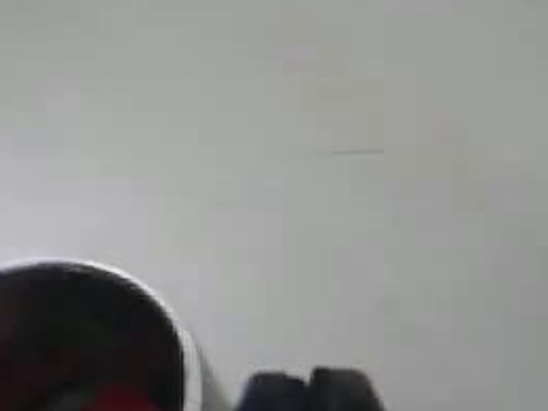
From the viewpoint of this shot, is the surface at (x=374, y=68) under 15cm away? No.
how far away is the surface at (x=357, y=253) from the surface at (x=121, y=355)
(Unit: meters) Approximately 0.09m.
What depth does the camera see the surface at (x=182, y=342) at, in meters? Approximately 0.18m.
